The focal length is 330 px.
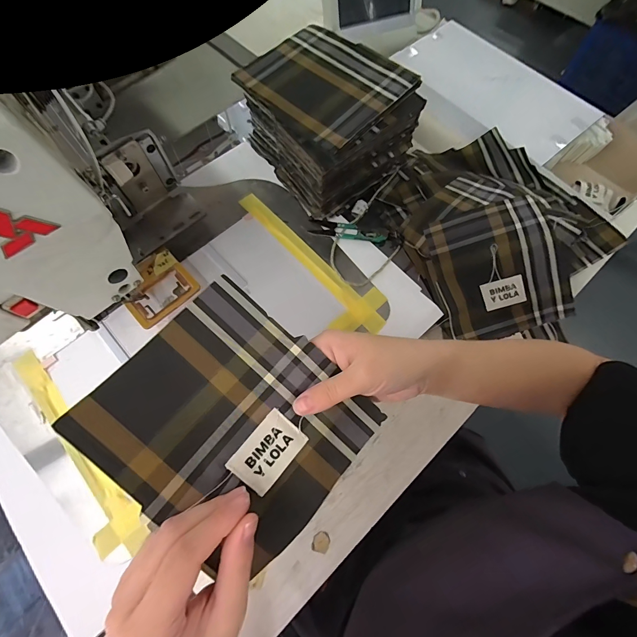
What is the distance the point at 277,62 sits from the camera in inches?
15.60

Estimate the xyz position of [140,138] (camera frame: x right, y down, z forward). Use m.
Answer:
(-0.195, -0.197, 0.363)

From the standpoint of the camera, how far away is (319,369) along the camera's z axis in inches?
9.68

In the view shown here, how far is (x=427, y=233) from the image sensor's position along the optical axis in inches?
16.59

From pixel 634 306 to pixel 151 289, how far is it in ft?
6.774

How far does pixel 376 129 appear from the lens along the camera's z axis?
0.370 m

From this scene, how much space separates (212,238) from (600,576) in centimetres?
48.0

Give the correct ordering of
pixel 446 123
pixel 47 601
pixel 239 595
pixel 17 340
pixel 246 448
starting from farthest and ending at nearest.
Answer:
pixel 446 123, pixel 17 340, pixel 47 601, pixel 246 448, pixel 239 595

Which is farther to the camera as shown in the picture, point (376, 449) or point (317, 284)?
point (317, 284)

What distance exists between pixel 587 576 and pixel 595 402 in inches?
6.25

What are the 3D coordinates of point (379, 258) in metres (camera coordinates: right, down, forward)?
(0.079, -0.079, 0.435)

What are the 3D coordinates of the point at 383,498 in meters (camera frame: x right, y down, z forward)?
(0.069, 0.194, 0.357)

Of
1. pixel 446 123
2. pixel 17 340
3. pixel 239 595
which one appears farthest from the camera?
pixel 446 123

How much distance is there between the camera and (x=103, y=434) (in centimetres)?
20.4

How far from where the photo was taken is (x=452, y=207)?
0.422 metres

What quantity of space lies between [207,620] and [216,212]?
0.430m

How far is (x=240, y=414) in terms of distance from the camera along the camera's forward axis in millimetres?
232

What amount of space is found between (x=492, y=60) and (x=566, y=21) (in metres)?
2.060

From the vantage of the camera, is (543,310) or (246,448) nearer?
(246,448)

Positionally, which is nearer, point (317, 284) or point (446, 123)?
point (317, 284)

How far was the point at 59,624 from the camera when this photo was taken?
0.308 meters

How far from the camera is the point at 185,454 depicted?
21.7 centimetres

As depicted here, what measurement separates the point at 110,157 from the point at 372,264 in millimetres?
318
